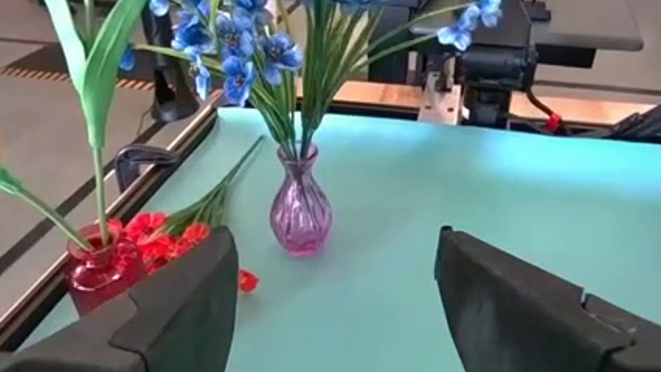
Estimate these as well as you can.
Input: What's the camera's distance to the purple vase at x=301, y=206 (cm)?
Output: I'd estimate 46.4 cm.
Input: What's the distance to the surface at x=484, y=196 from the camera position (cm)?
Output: About 56.1 cm.
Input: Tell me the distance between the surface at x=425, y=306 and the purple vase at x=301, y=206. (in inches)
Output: My estimate is 5.5 in.
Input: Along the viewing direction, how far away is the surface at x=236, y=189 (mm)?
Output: Somewhere near 582 mm.
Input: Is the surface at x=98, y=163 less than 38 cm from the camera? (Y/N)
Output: Y
